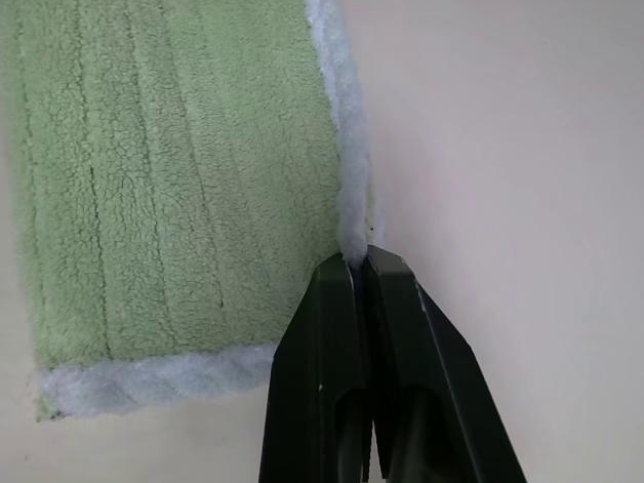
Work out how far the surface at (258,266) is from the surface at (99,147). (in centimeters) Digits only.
5.0
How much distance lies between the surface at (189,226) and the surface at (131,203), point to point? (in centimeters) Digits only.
1.5
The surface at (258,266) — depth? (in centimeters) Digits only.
9.9
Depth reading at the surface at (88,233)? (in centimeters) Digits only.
9.2
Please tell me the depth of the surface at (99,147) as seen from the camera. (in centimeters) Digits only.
9.8
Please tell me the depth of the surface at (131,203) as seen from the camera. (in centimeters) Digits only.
9.6
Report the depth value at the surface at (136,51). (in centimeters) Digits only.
10.7
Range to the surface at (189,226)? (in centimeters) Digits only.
9.8
